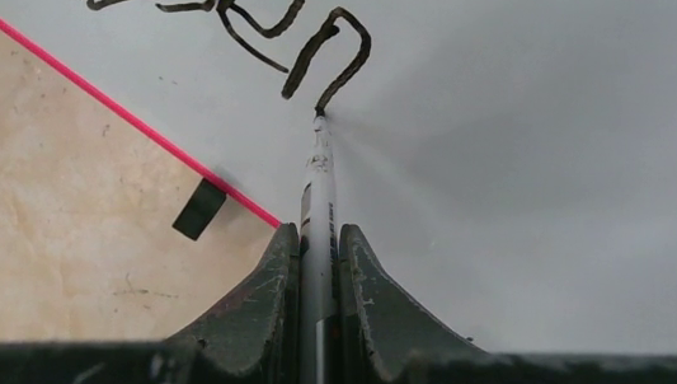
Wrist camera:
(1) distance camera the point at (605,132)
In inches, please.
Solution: Seen from the camera, the point at (605,132) lies at a depth of 5.9 inches.
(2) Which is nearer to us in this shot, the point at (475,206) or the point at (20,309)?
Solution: Looking at the point at (475,206) and the point at (20,309), the camera sits closer to the point at (475,206).
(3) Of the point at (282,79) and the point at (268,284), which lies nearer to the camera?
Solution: In the depth comparison of the point at (282,79) and the point at (268,284), the closer one is the point at (268,284).
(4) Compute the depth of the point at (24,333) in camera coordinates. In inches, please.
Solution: In camera coordinates, the point at (24,333) has a depth of 11.1 inches.
